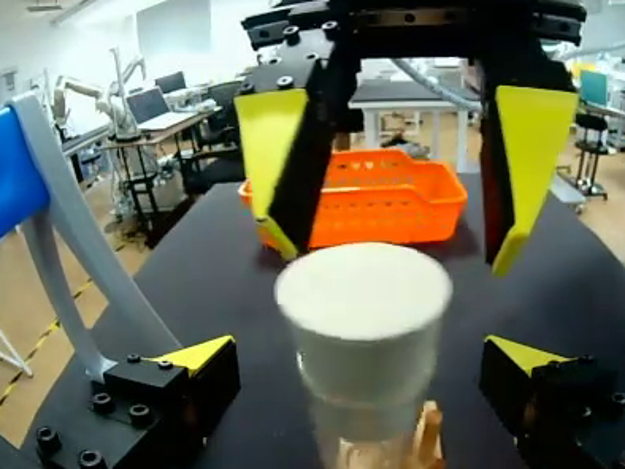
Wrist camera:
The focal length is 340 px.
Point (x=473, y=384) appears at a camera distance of 0.24 metres.
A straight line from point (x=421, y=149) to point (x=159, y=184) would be 1.92 metres long.
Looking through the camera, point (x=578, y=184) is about 1.97 metres away.
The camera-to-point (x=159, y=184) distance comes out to 2.33 metres.
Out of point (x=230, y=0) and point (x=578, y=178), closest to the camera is point (x=578, y=178).
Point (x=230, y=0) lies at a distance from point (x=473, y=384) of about 5.79 metres.
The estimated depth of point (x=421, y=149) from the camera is 2.18 metres.
